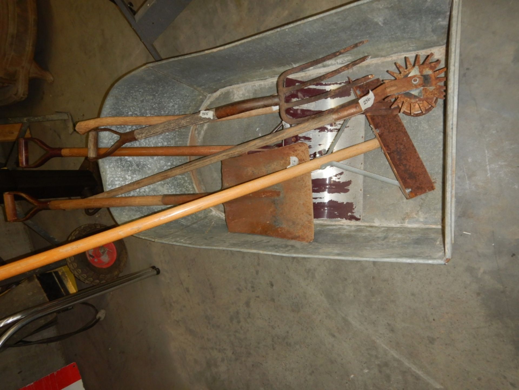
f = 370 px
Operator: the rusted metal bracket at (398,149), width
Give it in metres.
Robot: Approximately 0.10 metres.
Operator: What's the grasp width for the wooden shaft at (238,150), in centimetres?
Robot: Roughly 3 centimetres.
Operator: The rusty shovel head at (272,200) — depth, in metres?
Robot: It's about 1.38 metres away.
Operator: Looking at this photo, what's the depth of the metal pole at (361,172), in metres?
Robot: About 1.24 metres.
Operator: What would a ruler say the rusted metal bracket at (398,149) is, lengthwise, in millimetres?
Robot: That's around 403 millimetres.
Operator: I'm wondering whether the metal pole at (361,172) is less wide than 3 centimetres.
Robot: Yes.
